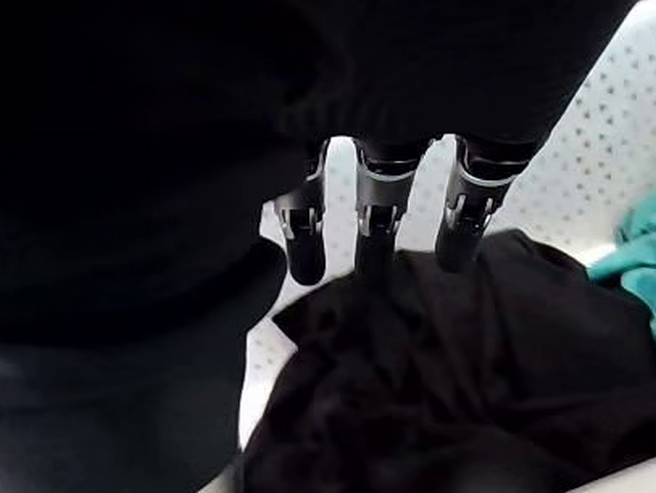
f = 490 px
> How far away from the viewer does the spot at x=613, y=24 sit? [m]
0.065 m.
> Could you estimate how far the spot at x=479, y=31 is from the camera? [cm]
Close to 6.2 cm.
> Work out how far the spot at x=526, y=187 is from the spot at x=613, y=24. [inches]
It comes to 8.3 in.
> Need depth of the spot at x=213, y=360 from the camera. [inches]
Close to 2.5 in.
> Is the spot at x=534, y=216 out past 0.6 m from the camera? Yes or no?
No
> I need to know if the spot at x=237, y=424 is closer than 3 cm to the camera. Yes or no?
No
